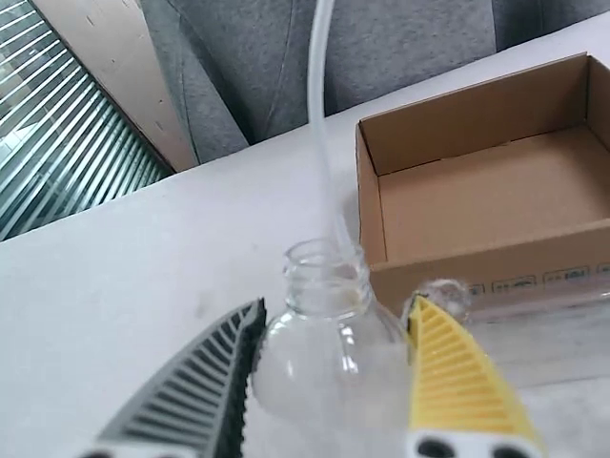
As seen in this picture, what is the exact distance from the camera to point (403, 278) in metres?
0.226

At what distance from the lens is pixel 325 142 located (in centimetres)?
43.2

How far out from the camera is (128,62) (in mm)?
1132

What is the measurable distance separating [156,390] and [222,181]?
379 millimetres

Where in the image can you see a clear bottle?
(318, 358)

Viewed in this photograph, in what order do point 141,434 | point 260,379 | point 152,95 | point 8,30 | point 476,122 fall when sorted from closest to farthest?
point 141,434
point 260,379
point 476,122
point 8,30
point 152,95

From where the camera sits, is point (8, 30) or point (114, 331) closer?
point (114, 331)

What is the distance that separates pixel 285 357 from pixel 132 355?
250 millimetres

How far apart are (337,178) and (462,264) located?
181 millimetres

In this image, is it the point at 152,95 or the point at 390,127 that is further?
the point at 152,95

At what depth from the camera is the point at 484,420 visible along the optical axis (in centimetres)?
8.0

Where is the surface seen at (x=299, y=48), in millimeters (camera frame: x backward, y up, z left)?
(-457, 193, 7)

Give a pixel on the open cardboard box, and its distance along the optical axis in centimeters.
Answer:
[476,190], 31.2 centimeters

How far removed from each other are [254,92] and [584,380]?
1.354 ft

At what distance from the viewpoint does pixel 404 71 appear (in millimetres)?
458

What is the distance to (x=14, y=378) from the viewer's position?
353 millimetres

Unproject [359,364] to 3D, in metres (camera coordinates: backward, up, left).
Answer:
(-0.105, -0.033, -0.013)

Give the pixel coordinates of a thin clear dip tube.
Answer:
(316, 106)

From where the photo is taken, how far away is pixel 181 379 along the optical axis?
3.57 inches

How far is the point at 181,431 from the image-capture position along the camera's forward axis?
0.080m
